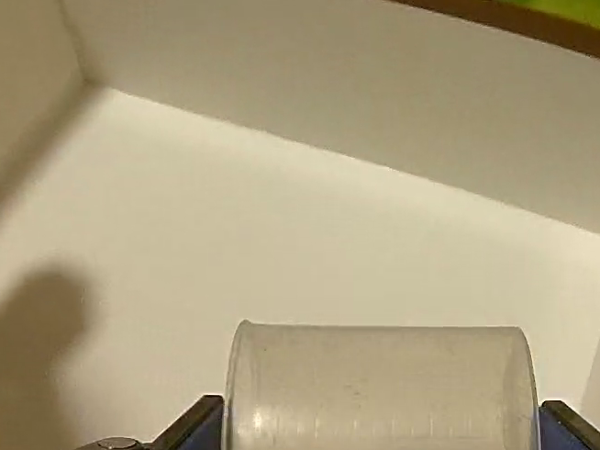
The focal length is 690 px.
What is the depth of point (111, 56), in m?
0.37
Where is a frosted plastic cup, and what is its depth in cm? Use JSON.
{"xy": [350, 426], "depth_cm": 12.8}
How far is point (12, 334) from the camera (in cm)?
29.8
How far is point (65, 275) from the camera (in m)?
0.32
